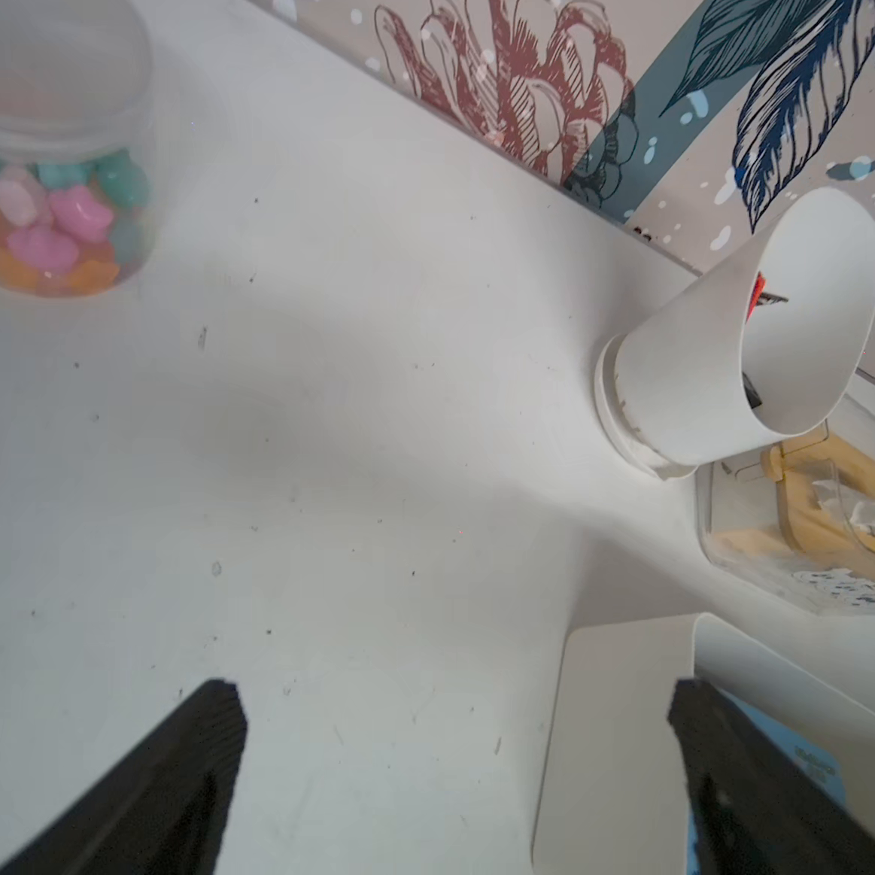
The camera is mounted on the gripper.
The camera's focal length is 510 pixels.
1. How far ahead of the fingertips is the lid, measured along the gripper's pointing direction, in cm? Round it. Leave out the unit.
14
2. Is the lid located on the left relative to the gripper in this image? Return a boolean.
true
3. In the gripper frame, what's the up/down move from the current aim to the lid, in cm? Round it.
up: 11
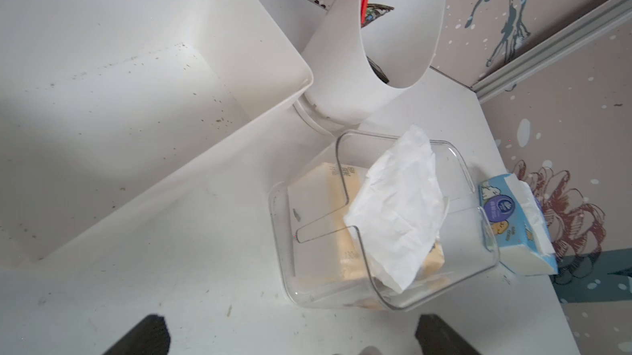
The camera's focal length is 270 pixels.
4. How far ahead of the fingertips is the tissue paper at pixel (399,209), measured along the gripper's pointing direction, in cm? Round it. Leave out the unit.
11
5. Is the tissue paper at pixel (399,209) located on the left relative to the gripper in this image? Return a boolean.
false
